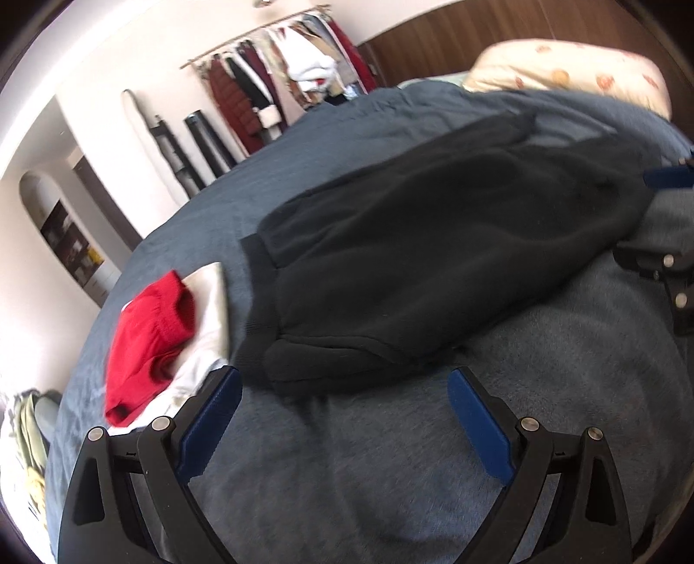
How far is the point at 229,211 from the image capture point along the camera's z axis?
0.567 m

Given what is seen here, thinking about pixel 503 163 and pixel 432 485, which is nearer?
pixel 432 485

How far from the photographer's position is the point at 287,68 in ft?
3.388

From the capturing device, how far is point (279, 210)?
1.014 feet

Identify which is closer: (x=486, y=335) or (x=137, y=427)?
(x=486, y=335)

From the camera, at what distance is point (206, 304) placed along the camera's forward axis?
0.856 ft

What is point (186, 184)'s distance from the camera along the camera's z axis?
1.479 metres

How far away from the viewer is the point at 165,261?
56.2 centimetres

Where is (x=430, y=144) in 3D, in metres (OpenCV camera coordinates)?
(0.133, -0.227, 0.349)

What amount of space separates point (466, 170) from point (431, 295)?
127 millimetres

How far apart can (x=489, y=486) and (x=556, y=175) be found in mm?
232

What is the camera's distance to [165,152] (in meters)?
1.290

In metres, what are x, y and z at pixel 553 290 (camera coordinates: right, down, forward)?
(0.118, -0.001, 0.117)

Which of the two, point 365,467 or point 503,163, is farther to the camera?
point 503,163

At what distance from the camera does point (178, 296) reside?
0.245 m

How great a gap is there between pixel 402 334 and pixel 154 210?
205.9 centimetres

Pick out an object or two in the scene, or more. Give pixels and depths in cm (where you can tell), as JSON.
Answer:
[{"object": "folded red garment", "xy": [148, 343], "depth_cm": 20.0}, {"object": "waistband", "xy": [256, 295], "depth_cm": 20.4}, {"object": "patterned cream pillow", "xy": [564, 70]}, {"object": "blue-grey bed cover", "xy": [347, 477], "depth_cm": 9.8}]

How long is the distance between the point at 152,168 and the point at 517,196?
200.9cm
